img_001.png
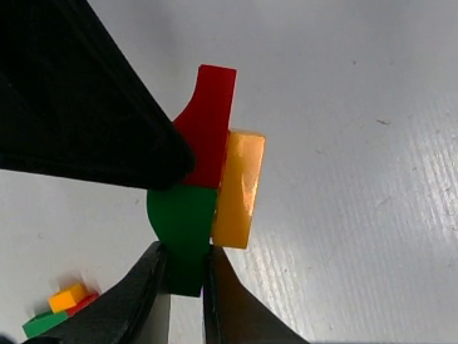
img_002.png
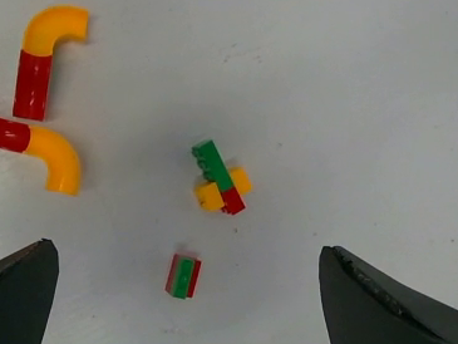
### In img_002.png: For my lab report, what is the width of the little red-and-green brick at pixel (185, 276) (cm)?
1.9

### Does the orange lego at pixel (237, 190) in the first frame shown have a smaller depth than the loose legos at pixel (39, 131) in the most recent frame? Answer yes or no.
yes

